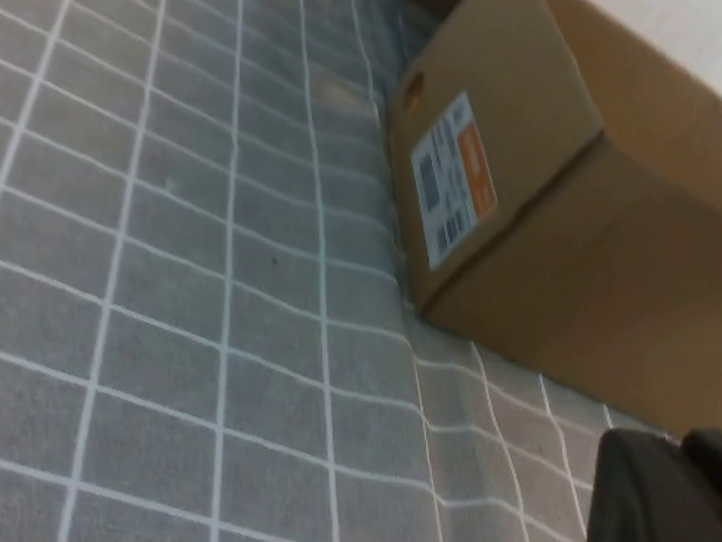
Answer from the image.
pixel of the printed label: (x=450, y=181)
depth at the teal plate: teal plate not visible
